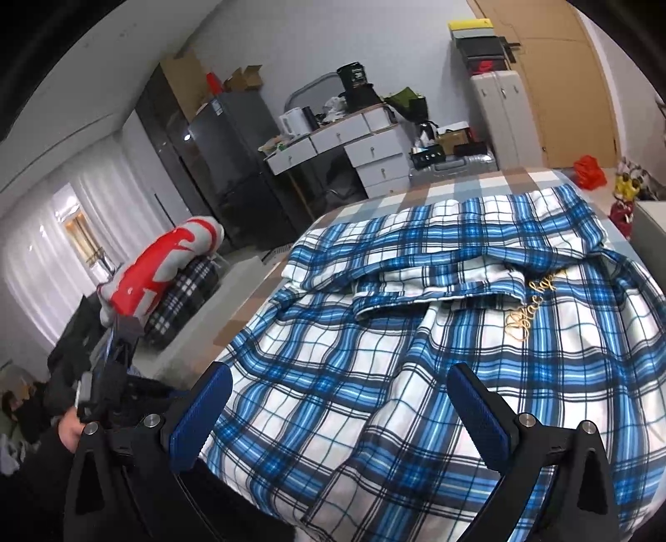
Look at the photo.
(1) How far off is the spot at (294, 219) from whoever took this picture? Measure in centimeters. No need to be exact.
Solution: 191 centimeters, roughly.
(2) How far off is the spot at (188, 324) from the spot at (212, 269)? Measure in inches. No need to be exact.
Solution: About 5 inches, straight-line.
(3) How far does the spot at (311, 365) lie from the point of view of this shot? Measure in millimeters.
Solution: I'd say 275 millimeters.
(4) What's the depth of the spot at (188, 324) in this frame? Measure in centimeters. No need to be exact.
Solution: Roughly 43 centimeters.
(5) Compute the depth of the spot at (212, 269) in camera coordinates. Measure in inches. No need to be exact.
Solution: 19 inches or so.
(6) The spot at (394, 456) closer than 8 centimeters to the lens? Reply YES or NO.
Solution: NO
